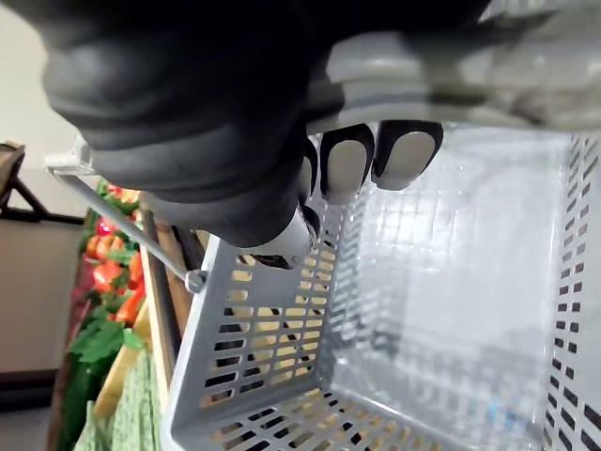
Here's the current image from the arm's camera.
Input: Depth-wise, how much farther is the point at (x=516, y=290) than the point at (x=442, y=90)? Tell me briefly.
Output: The point at (x=516, y=290) sits 18cm further back.
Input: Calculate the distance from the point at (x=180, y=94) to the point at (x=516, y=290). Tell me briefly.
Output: They're about 29cm apart.
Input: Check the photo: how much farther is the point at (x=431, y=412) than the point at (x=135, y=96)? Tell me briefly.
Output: Around 21cm, I think.
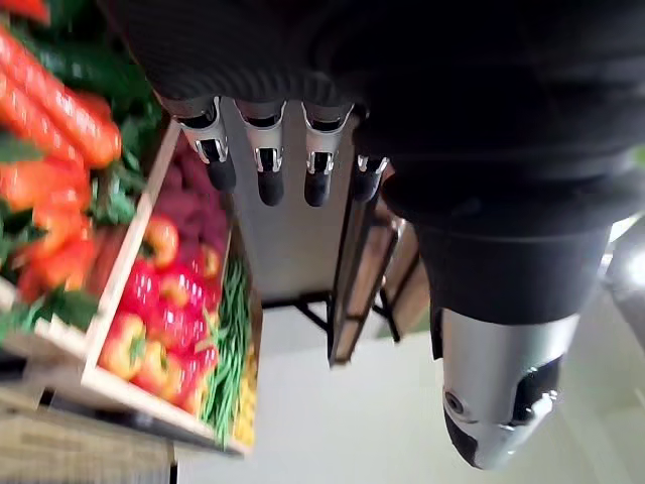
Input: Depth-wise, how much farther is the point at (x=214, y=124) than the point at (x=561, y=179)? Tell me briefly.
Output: The point at (x=214, y=124) sits 7cm further back.
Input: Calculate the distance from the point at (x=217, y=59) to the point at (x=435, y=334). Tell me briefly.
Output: They're about 10cm apart.
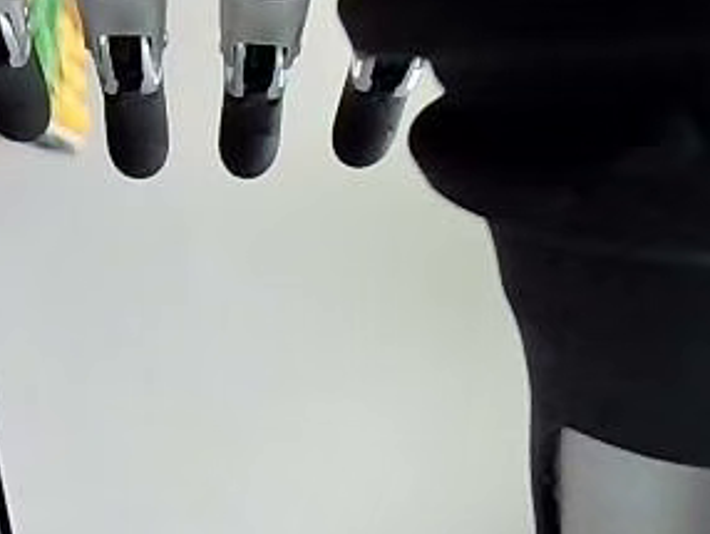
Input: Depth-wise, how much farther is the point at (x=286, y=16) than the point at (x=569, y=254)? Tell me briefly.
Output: The point at (x=286, y=16) sits 9cm further back.
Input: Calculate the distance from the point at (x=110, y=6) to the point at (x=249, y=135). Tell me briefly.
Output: They're about 5cm apart.
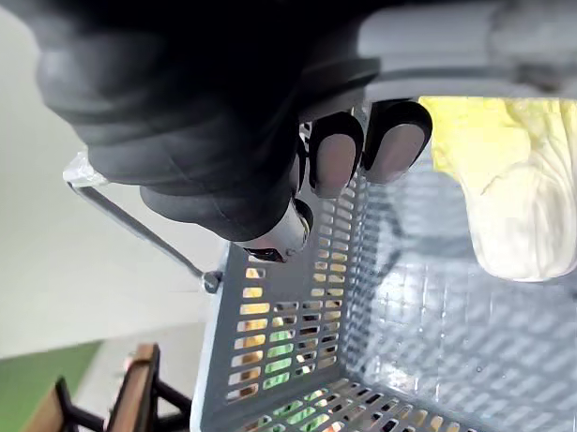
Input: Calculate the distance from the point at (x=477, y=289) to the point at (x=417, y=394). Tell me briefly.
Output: They're about 12cm apart.
